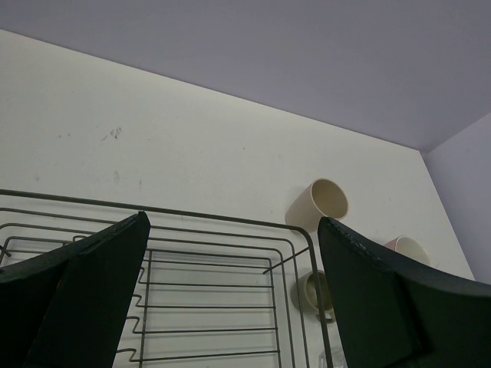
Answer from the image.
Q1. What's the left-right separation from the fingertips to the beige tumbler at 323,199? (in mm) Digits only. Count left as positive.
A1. -148

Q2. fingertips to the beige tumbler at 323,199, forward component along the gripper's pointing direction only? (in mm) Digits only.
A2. 254

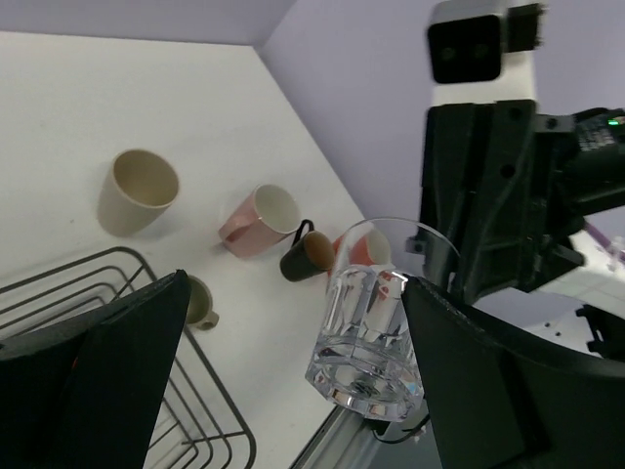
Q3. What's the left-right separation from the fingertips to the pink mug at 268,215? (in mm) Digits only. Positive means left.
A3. +60

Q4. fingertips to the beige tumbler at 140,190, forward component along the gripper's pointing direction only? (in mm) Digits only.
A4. 274

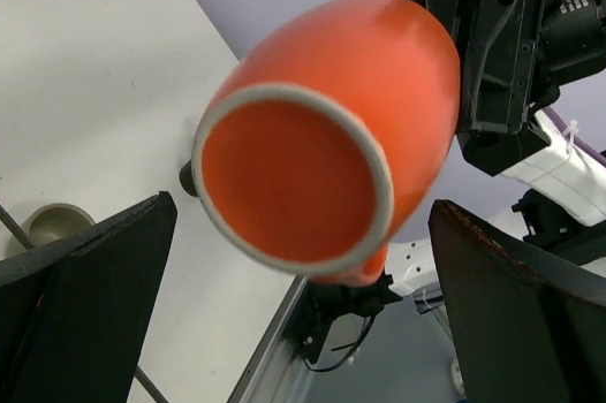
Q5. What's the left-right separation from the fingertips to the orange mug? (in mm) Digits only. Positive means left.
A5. -7

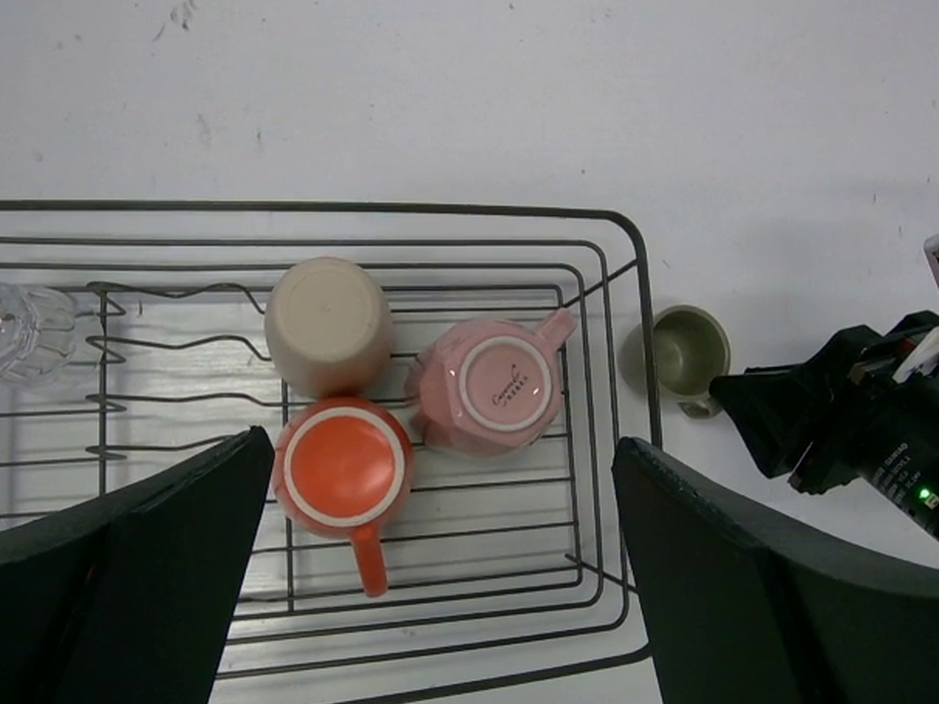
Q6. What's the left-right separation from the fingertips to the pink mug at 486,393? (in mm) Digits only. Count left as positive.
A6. -15

